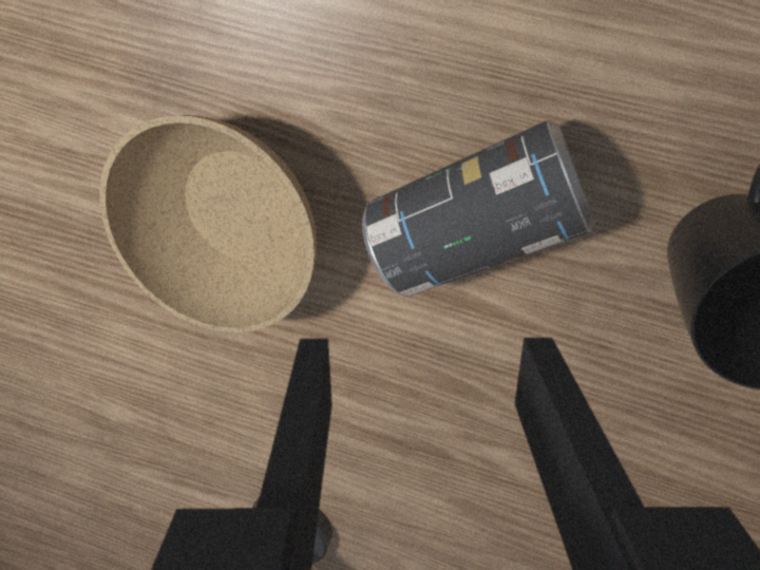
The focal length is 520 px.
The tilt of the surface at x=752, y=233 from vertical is 3°.
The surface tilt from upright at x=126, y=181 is 23°.
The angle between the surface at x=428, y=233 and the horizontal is 17°.
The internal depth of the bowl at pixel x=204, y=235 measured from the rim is 4.8 centimetres.
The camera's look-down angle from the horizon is 58°.
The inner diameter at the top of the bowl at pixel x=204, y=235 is 14.2 centimetres.
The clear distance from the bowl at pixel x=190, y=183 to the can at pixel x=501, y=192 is 3.1 centimetres.
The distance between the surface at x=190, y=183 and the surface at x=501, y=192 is 23.0 centimetres.
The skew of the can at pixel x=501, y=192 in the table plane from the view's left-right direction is 29°.
